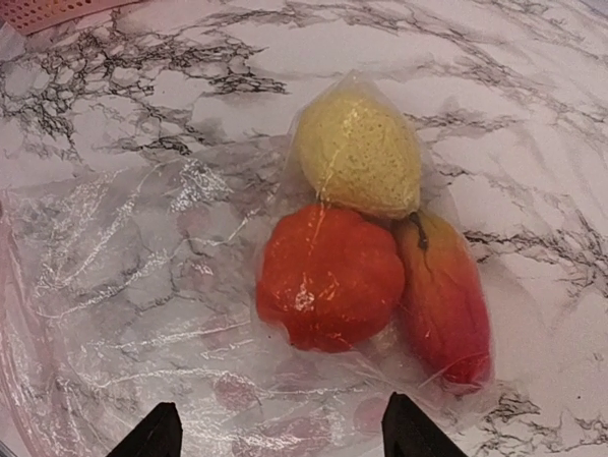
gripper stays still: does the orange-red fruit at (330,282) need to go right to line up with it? no
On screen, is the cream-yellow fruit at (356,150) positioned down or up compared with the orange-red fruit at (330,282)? up
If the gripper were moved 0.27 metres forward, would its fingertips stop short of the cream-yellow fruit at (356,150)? no
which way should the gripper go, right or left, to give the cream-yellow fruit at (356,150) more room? left
